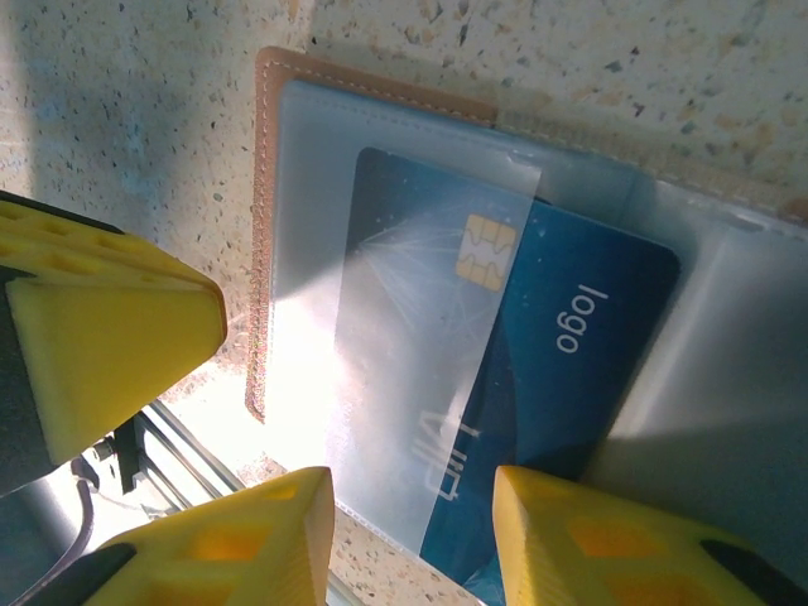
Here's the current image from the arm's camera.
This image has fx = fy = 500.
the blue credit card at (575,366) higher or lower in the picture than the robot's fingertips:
higher
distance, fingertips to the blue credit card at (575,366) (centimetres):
3.9
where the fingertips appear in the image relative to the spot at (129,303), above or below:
below
